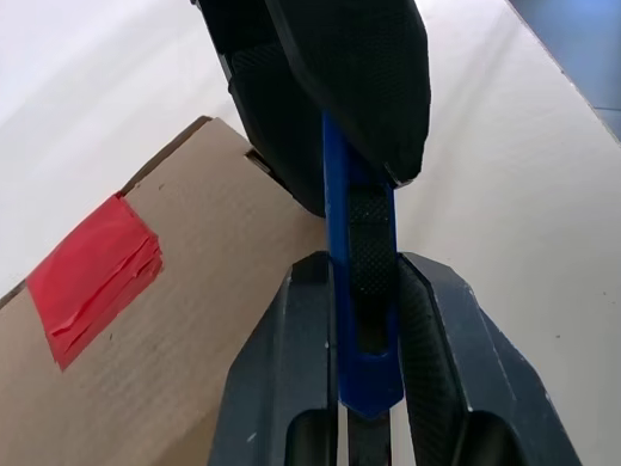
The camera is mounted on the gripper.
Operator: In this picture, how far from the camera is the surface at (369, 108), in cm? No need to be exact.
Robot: That's 10 centimeters.
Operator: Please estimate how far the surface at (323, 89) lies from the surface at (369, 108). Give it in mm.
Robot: Roughly 10 millimeters in a straight line.
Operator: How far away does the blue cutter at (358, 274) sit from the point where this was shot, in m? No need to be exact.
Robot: Estimated at 0.09 meters.
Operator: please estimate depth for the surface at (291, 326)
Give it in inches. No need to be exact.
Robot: I'd estimate 3 inches.
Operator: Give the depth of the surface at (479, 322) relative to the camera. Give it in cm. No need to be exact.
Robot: That's 7 centimeters.
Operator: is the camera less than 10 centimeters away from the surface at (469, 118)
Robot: no
